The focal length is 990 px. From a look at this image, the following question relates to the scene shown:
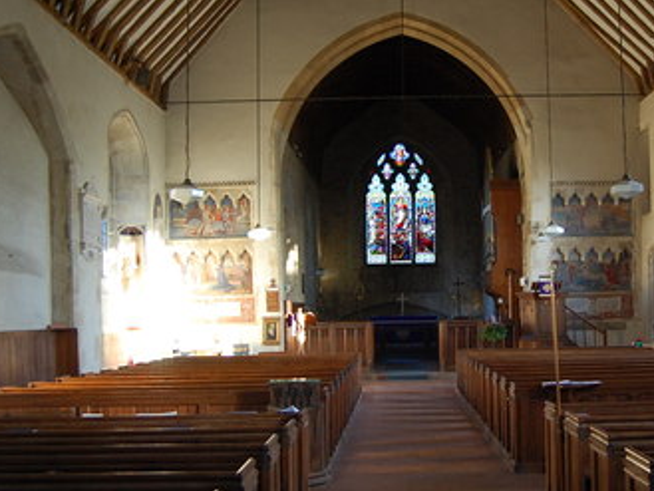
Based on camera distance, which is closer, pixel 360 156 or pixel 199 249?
pixel 199 249

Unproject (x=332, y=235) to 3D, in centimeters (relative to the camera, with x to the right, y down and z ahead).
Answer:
(20, -30, 2967)

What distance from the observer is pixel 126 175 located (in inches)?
709

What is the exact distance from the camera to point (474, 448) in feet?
30.6

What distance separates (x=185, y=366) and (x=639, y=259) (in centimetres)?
987

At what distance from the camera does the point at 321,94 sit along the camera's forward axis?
24382mm

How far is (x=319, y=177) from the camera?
95.8ft

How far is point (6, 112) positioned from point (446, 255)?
1769 cm

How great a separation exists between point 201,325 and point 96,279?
3.80 meters

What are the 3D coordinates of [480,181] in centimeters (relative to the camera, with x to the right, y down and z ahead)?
(451, -188, 2898)

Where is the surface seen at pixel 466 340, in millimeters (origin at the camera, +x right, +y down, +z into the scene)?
(2805, 1924, 19864)

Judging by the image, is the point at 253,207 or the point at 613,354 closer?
the point at 613,354

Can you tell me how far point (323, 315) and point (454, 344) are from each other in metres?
10.0

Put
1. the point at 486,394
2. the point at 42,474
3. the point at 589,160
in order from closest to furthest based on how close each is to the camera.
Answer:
the point at 42,474 → the point at 486,394 → the point at 589,160

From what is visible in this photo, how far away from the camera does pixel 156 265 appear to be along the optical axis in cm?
1831

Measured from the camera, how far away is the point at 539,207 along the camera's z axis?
18674 millimetres

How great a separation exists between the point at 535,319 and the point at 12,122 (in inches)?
358

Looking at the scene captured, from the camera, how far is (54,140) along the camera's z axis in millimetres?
14132

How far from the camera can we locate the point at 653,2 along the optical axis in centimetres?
1500

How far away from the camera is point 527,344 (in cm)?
1717

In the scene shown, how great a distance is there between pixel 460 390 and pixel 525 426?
669 centimetres

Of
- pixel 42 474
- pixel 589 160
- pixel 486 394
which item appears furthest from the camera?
pixel 589 160
